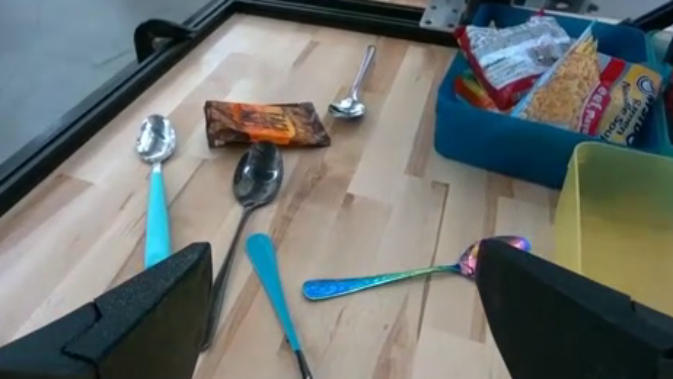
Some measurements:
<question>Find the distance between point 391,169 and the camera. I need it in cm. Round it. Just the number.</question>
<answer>46</answer>
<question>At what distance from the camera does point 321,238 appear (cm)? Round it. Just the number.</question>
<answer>39</answer>
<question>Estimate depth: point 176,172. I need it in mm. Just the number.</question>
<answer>441</answer>
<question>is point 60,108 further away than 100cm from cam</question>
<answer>yes</answer>
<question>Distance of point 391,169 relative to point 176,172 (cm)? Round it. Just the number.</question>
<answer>21</answer>
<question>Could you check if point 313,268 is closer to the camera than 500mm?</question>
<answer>yes</answer>
